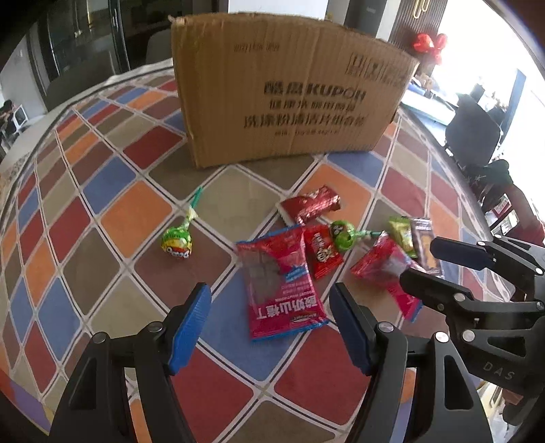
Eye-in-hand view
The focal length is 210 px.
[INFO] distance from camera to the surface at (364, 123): 195 mm
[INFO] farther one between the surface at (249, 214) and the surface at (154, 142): the surface at (154, 142)
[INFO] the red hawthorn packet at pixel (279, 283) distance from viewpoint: 147 mm
